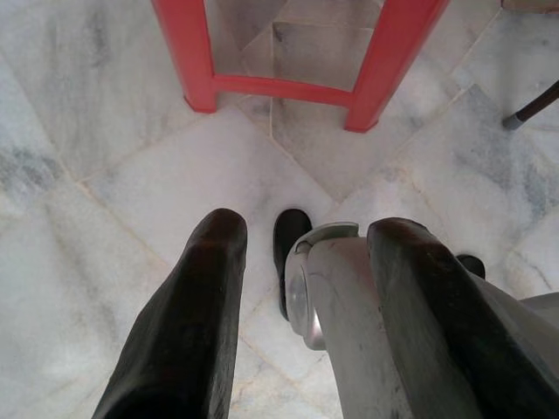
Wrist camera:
How far apart, point to point, are the spot at pixel (26, 253) and the spot at pixel (17, 230) (centimetres)? -> 4.3 centimetres.
What's the depth of the spot at pixel (68, 122) in this frame (centimetres)? -> 62.7 centimetres.
How far are the spot at pixel (71, 210) and the spot at pixel (108, 163) from each other (centimetres)? -> 10.7 centimetres.
The spot at pixel (17, 230) is how far from the camera (centimetres)? -> 62.5 centimetres.
Measure the spot at pixel (402, 183) to the spot at pixel (68, 122), straight line. Measure in centimetres. -> 60.6 centimetres.
